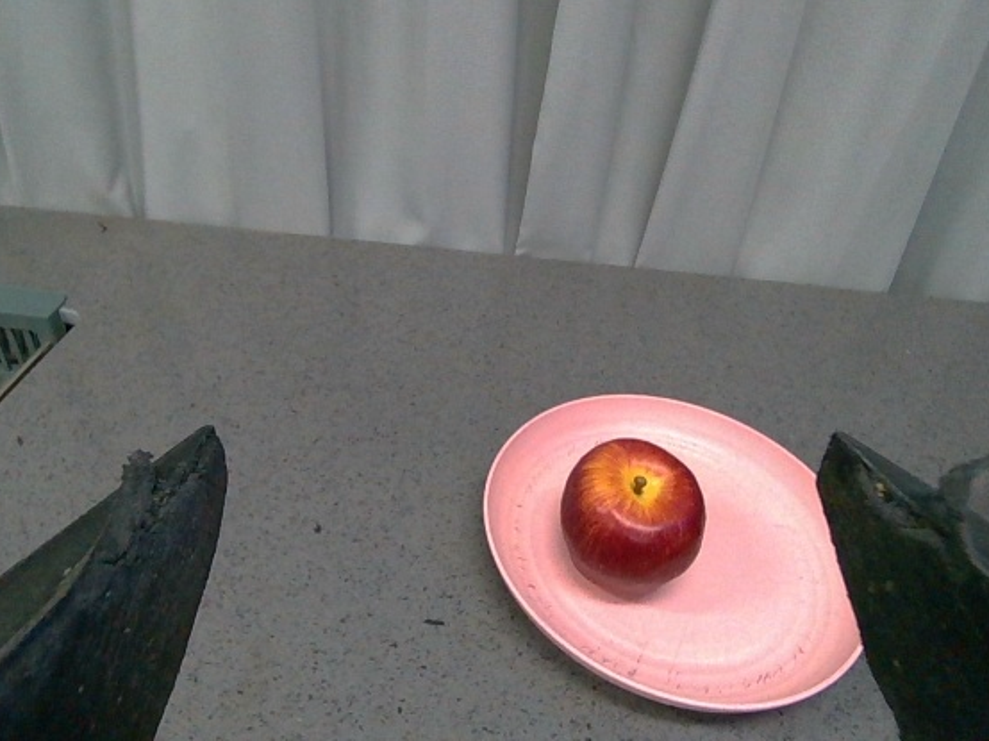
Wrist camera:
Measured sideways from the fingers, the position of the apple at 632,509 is 8.7 cm right.
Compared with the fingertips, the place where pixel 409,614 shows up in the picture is lower.
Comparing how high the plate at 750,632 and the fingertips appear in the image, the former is lower.
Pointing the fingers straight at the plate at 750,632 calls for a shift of 15.6 cm right and 27.6 cm down.
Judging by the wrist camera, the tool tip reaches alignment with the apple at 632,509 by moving down.
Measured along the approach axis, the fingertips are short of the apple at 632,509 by 19.8 cm.
